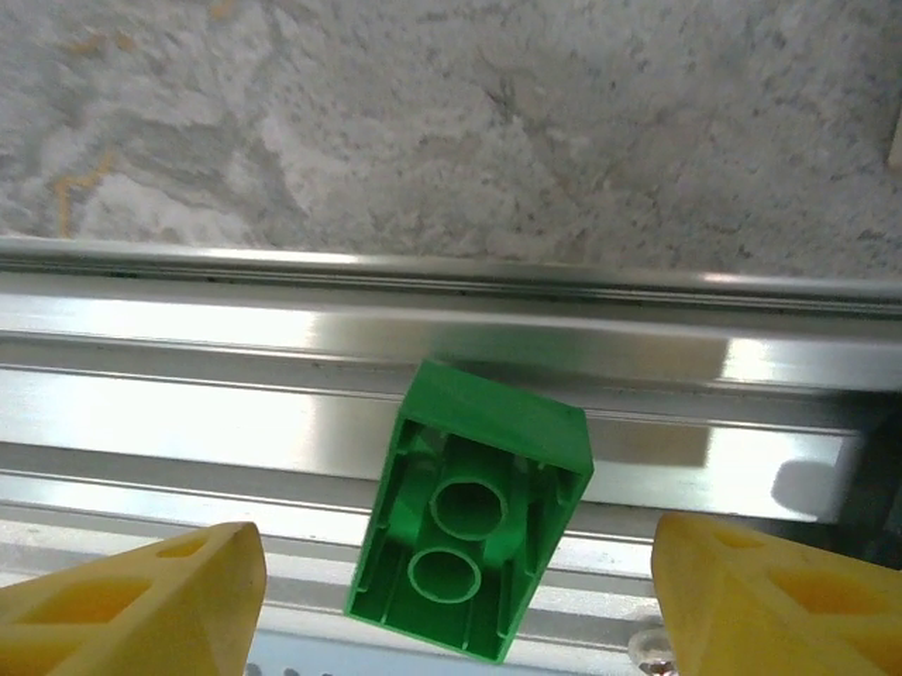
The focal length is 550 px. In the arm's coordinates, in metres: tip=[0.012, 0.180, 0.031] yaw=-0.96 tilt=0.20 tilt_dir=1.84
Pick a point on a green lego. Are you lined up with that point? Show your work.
Green lego: pixel (472, 528)
Where the gripper would land: (459, 546)
Error right in the image ≈ 0.003 m
Error up in the image ≈ 0.008 m
Image right, in the arm's axes = (cos(yaw), sin(yaw)) = (cos(-0.96), sin(-0.96)) = (0.574, -0.819)
Image up, in the arm's axes = (-sin(yaw), cos(yaw)) = (0.819, 0.574)
Move = error right × image right + error up × image up = 0.003 × (0.574, -0.819) + 0.008 × (0.819, 0.574) = (0.008, 0.002) m
Target = tip + move = (0.012, 0.180) + (0.008, 0.002) = (0.020, 0.182) m
Length of the move = √(0.008² + 0.002²) = 0.008 m
Lined up (within 0.02 m)? 0.008 < 0.02, so yes
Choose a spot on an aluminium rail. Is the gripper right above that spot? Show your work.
Aluminium rail: pixel (212, 352)
Where the gripper would land: (459, 546)
Error right in the image ≈ -0.055 m
Error up in the image ≈ 0.025 m
Image right, in the arm's axes = (cos(yaw), sin(yaw)) = (cos(-0.96), sin(-0.96)) = (0.574, -0.819)
Image up, in the arm's axes = (-sin(yaw), cos(yaw)) = (0.819, 0.574)
Move = error right × image right + error up × image up = -0.055 × (0.574, -0.819) + 0.025 × (0.819, 0.574) = (-0.011, 0.059) m
Target = tip + move = (0.012, 0.180) + (-0.011, 0.059) = (0.001, 0.239) m
Length of the move = √((-0.011)² + 0.059²) = 0.060 m
Lined up (within 0.02 m)? 0.060 ≥ 0.02, so no
